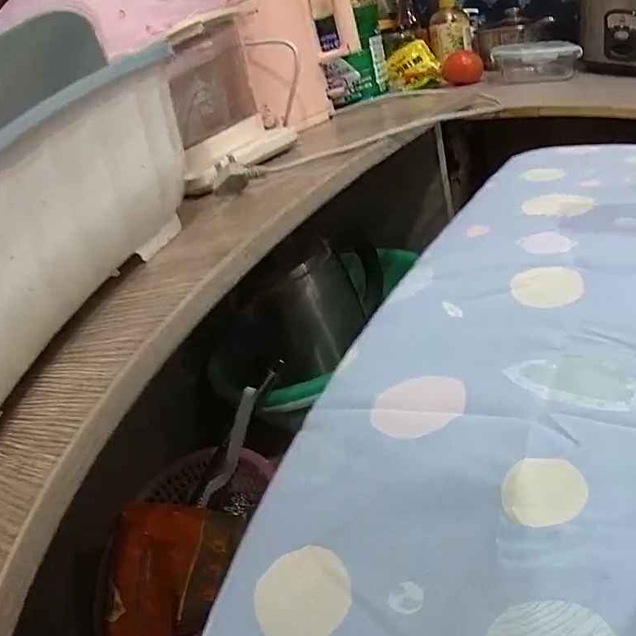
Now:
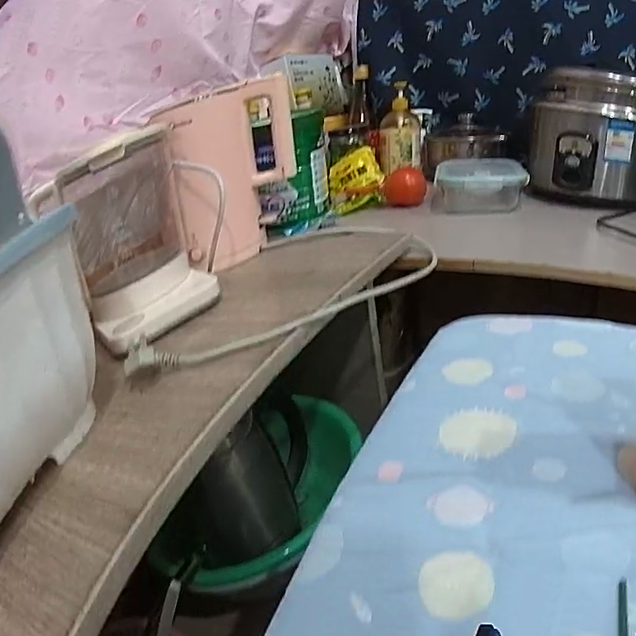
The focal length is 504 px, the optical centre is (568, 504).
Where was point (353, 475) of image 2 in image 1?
[440, 239]
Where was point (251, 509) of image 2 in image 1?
[329, 333]
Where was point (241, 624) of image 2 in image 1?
hidden
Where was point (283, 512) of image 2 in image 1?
hidden
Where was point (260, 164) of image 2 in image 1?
[324, 47]
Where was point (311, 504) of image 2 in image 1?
hidden
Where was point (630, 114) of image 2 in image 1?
out of view
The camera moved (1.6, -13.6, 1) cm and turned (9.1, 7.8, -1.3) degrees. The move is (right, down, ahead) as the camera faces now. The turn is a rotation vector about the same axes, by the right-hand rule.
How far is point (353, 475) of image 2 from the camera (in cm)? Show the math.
In image 1: (440, 239)
Lens distortion: too large to triangulate
Depth by eye ≈ 35.5 cm
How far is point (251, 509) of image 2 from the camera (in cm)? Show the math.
In image 1: (329, 333)
Lens distortion: too large to triangulate
Depth by eye ≈ 50.8 cm
